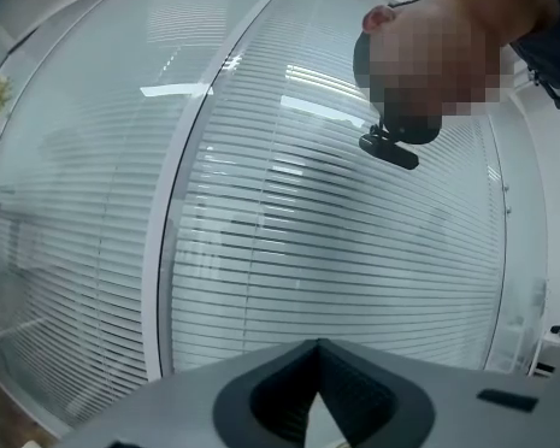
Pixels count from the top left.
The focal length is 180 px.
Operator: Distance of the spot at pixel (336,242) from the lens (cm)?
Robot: 34.0 cm
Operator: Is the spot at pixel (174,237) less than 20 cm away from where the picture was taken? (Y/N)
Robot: N
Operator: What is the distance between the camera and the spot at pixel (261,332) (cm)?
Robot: 31.2 cm
